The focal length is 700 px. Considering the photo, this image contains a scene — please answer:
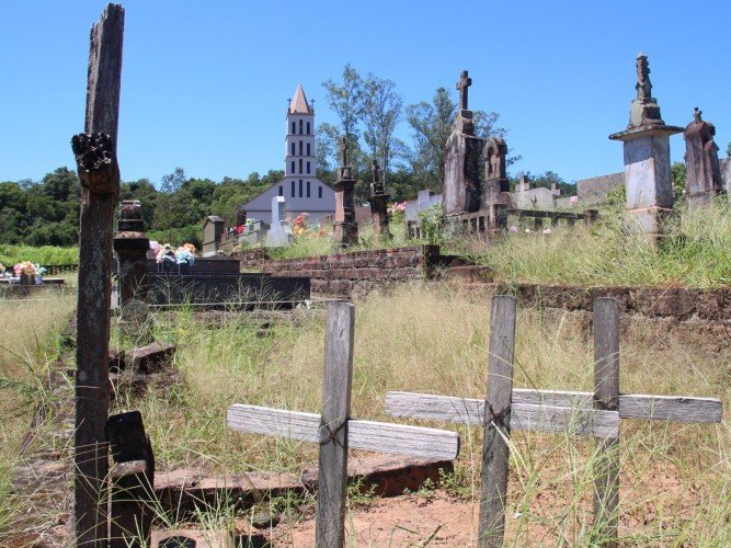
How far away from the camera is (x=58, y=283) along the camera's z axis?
1585cm

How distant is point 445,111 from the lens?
183 ft

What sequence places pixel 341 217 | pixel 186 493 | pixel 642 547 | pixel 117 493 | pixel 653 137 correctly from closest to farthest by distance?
pixel 642 547 < pixel 117 493 < pixel 186 493 < pixel 653 137 < pixel 341 217

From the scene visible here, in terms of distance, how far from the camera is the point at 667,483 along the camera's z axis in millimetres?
3037

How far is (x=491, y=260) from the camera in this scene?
880 cm

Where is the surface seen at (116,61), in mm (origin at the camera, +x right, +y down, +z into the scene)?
(-903, -770, 2551)

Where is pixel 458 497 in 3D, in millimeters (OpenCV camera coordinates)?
(454, 1086, 3386)

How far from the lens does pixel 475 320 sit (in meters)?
5.79

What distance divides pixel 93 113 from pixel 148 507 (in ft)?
4.84

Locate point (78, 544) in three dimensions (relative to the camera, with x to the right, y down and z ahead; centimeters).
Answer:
(-97, 91, 238)

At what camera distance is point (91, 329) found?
2470 mm

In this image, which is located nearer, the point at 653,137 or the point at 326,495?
the point at 326,495

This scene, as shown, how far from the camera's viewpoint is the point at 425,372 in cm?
469

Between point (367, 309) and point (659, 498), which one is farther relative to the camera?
point (367, 309)

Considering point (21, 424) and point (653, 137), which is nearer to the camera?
point (21, 424)

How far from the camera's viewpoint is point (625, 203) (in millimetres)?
8698

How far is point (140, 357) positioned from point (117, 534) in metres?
2.25

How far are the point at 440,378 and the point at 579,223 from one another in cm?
593

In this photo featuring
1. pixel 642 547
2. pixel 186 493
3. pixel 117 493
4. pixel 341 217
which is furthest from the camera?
pixel 341 217

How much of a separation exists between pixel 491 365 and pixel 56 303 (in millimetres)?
7580

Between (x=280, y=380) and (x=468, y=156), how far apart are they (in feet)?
26.4

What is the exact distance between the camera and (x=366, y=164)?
59.6 meters

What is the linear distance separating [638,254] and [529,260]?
1595mm
